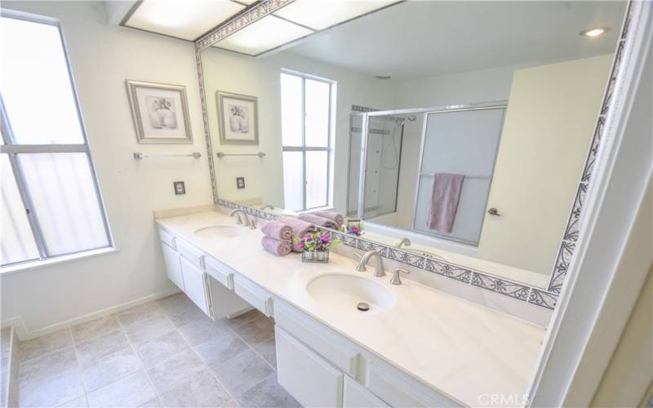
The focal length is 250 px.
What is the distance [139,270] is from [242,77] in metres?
1.97

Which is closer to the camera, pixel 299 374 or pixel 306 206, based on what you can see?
pixel 299 374

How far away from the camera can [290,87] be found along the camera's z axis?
1808 millimetres

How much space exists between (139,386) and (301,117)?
2041 millimetres

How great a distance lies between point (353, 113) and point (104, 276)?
2.44 metres

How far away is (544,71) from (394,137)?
2.11ft

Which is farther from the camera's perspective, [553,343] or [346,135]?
[346,135]

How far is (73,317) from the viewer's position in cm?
202

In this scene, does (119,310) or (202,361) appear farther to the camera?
(119,310)

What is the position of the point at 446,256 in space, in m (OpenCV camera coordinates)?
(0.56, 0.25, 1.15)

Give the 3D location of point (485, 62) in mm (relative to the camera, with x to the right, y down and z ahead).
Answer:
(642, -572, 1000)

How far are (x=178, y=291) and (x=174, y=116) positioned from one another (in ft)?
5.59

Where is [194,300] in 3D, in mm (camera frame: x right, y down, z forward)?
(-1035, 759, 1941)

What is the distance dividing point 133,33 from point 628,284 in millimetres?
2861

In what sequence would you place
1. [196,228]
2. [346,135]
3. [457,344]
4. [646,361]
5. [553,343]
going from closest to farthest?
[646,361] < [553,343] < [457,344] < [346,135] < [196,228]

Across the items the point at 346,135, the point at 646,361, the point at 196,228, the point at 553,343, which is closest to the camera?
the point at 646,361

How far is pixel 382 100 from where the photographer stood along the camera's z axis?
4.51 ft

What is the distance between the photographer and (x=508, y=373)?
720 mm

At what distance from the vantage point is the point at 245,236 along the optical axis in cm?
191

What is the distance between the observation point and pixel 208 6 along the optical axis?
5.38ft

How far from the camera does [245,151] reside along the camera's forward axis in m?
2.25

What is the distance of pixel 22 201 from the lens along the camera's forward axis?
1745 mm

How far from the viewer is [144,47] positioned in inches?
77.8
